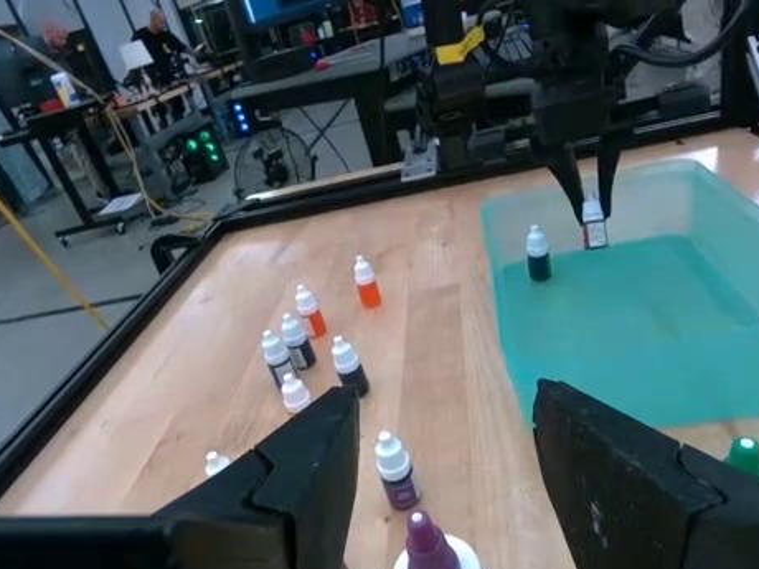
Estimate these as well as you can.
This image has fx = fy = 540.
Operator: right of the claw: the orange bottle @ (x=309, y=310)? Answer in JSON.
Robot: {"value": false}
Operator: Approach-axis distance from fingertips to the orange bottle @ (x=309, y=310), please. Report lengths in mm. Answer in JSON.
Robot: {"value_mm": 355}
